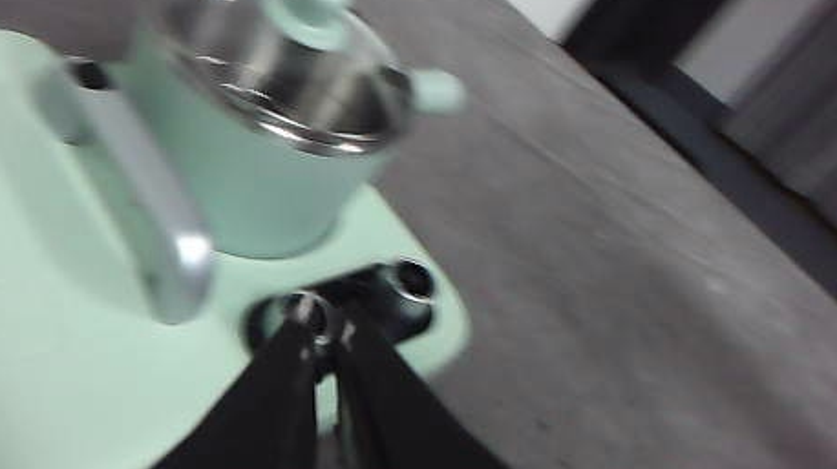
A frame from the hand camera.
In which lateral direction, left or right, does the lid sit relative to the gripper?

left

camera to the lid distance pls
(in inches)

18.0 in

